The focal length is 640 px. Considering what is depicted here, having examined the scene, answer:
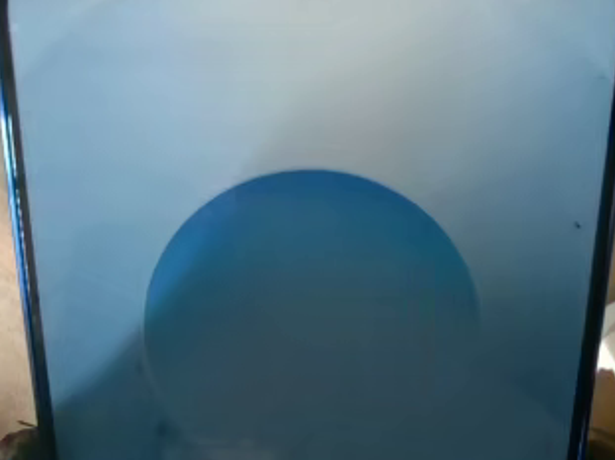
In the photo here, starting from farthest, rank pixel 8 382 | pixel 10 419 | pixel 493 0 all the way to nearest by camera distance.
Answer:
1. pixel 10 419
2. pixel 8 382
3. pixel 493 0

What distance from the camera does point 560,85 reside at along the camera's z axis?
76 mm

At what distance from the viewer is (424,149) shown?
78 mm

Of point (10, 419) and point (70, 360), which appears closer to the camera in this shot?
point (70, 360)

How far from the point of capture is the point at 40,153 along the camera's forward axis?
81 millimetres

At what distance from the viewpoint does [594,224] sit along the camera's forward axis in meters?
0.079

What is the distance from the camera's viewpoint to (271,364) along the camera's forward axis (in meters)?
0.086

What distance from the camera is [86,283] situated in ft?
0.277

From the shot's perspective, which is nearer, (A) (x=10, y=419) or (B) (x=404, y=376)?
(B) (x=404, y=376)

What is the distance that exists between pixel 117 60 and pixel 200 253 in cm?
2.6

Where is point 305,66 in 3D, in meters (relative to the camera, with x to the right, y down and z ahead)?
(0.000, -0.020, 0.077)

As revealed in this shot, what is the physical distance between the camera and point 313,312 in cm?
8.4

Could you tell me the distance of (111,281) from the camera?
0.084m

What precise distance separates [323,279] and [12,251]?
259 millimetres

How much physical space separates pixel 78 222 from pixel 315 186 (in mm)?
31

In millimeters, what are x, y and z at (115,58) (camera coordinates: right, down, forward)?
(-23, -21, 78)

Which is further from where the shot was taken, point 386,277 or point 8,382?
point 8,382

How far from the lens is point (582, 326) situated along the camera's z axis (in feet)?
0.270

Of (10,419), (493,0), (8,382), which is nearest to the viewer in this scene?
(493,0)

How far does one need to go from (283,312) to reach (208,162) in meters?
0.022

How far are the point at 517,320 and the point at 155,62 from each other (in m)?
0.056

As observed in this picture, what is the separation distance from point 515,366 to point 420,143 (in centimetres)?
3.2

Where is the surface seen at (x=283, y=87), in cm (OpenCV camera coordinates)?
(-0.3, -1.7, 7.8)
